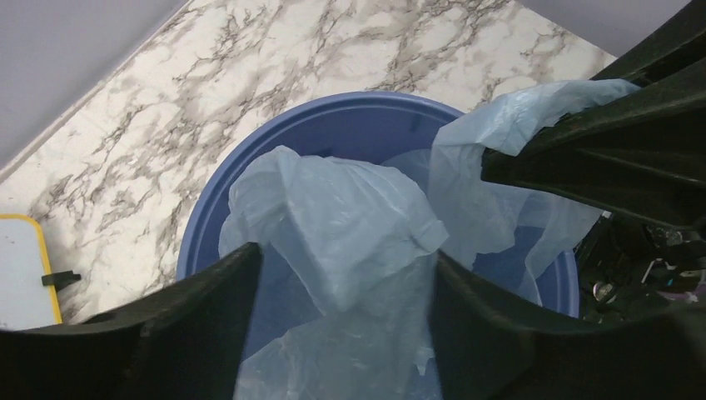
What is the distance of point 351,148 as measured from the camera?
1.022 ft

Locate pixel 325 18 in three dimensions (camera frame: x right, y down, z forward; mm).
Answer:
(-52, -310, 600)

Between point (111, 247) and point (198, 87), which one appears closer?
point (111, 247)

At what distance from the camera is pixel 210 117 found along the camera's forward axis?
54.9cm

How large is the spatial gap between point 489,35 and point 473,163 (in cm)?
56.5

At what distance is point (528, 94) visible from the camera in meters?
0.116

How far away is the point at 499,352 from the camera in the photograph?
6.8cm

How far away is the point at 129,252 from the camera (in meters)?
0.492

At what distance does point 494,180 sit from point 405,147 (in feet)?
0.489

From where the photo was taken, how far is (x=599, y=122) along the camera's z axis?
4.77 inches

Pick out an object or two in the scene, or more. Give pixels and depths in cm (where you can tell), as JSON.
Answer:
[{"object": "bag", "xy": [350, 217]}, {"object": "bin", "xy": [333, 112], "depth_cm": 25.6}]

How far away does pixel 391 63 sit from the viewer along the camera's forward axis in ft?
1.895

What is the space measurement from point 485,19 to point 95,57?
24.69 inches

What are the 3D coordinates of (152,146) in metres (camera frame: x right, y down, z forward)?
(-0.305, -0.087, 0.536)

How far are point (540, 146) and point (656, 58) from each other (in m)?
0.043

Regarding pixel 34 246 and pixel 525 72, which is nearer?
pixel 34 246

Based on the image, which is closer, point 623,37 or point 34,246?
point 34,246

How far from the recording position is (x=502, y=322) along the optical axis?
70 millimetres
